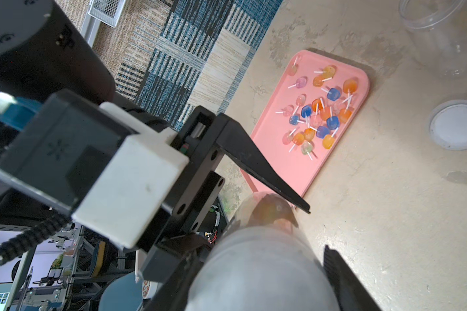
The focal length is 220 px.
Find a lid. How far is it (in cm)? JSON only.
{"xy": [458, 121], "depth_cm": 26.3}
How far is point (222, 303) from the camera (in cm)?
7.1
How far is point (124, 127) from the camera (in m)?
0.078
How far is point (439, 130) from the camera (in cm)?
27.6
